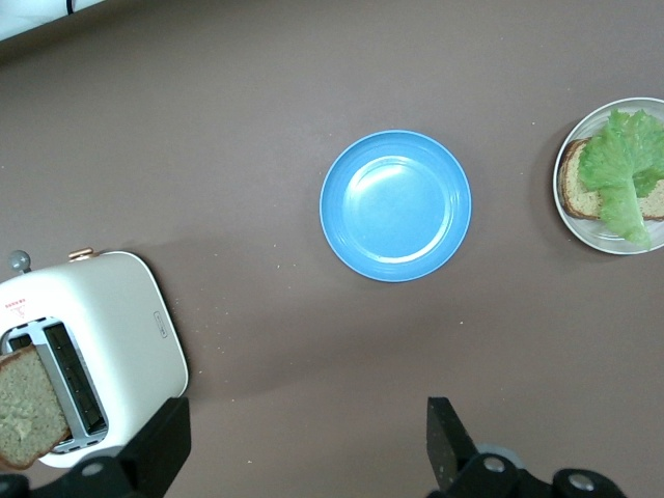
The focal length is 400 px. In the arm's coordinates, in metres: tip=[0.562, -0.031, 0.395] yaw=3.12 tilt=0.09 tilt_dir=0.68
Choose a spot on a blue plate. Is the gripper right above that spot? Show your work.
Blue plate: at (395, 196)
Going straight down, the gripper lands at: (346, 258)
Error right in the picture ≈ 0.067 m
Error up in the picture ≈ 0.082 m
Picture right, in the arm's axes = (cos(yaw), sin(yaw)) = (cos(3.12), sin(3.12)) = (-1.000, 0.022)
Picture up, in the arm's axes = (-sin(yaw), cos(yaw)) = (-0.022, -1.000)
Move = error right × picture right + error up × picture up = 0.067 × (-1.000, 0.022) + 0.082 × (-0.022, -1.000) = (-0.069, -0.081) m
Target = tip + move = (0.562, -0.031) + (-0.069, -0.081) = (0.493, -0.112) m
Length of the move = √((-0.069)² + (-0.081)²) = 0.106 m
Lined up (within 0.02 m)? 0.106 ≥ 0.02, so no
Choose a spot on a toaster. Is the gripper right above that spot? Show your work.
Toaster: at (90, 311)
Going straight down, the gripper lands at: (346, 258)
Error right in the picture ≈ -0.272 m
Error up in the picture ≈ -0.034 m
Picture right, in the arm's axes = (cos(yaw), sin(yaw)) = (cos(3.12), sin(3.12)) = (-1.000, 0.022)
Picture up, in the arm's axes = (-sin(yaw), cos(yaw)) = (-0.022, -1.000)
Move = error right × picture right + error up × picture up = -0.272 × (-1.000, 0.022) + (-0.034) × (-0.022, -1.000) = (0.273, 0.028) m
Target = tip + move = (0.562, -0.031) + (0.273, 0.028) = (0.835, -0.003) m
Length of the move = √(0.273² + 0.028²) = 0.274 m
Lined up (within 0.02 m)? 0.274 ≥ 0.02, so no
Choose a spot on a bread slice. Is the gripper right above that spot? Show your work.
Bread slice: at (33, 424)
Going straight down, the gripper lands at: (346, 258)
Error right in the picture ≈ -0.313 m
Error up in the picture ≈ -0.140 m
Picture right, in the arm's axes = (cos(yaw), sin(yaw)) = (cos(3.12), sin(3.12)) = (-1.000, 0.022)
Picture up, in the arm's axes = (-sin(yaw), cos(yaw)) = (-0.022, -1.000)
Move = error right × picture right + error up × picture up = -0.313 × (-1.000, 0.022) + (-0.140) × (-0.022, -1.000) = (0.316, 0.133) m
Target = tip + move = (0.562, -0.031) + (0.316, 0.133) = (0.878, 0.102) m
Length of the move = √(0.316² + 0.133²) = 0.343 m
Lined up (within 0.02 m)? 0.343 ≥ 0.02, so no
